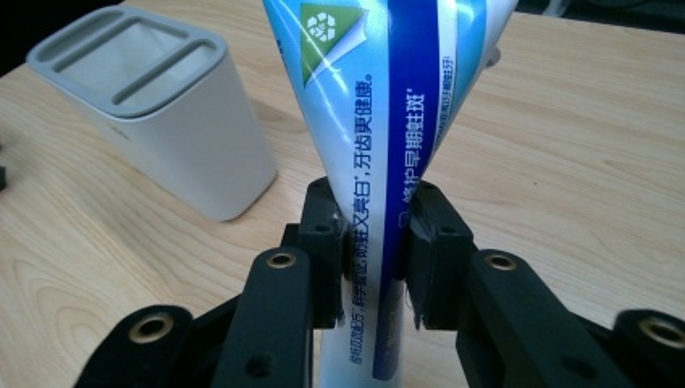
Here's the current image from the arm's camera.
(1) camera to the tube @ x=388, y=146 distance pls
(in centimeters) Tell me briefly.
Solution: It's about 7.7 centimeters away.
(2) I'd like the distance from the camera to the spot at x=202, y=138. (in centimeters) Tell me briefly.
Solution: About 20.7 centimeters from the camera.
(3) Which has the lower depth value, the spot at x=438, y=131 or the holder @ x=173, y=122? Tell me briefly.
Solution: The spot at x=438, y=131 is in front.
(4) I need the actual distance from the tube @ x=388, y=146 to the spot at x=575, y=261, not the on-screen one. (in centimeters) Tell me briefly.
Solution: Looks like 19.3 centimeters.
(5) At what distance from the camera does the spot at x=231, y=212 appear, in centimeters? Tell me briefly.
Solution: 25.9 centimeters from the camera.
(6) Who's closer to the camera, the spot at x=222, y=94 or the spot at x=519, y=207? Tell me briefly.
Solution: Closer: the spot at x=222, y=94
(7) distance camera the spot at x=575, y=261
(in centimeters) Tell me briefly.
Solution: Roughly 20.9 centimeters from the viewpoint.
